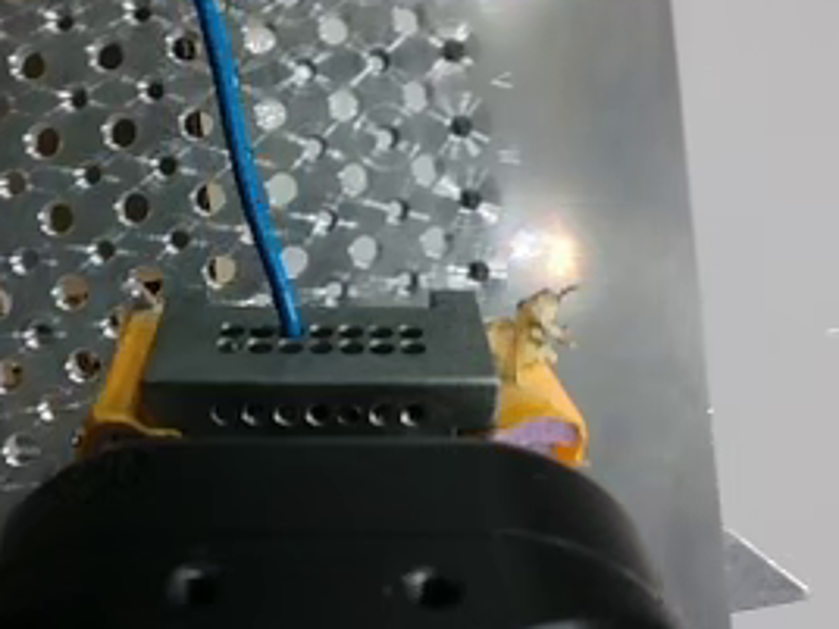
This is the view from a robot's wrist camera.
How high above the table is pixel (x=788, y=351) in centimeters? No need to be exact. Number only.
0
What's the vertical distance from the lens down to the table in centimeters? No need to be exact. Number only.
25
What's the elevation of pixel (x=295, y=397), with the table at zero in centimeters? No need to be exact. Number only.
15
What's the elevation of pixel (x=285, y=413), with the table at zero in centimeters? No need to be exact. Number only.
15
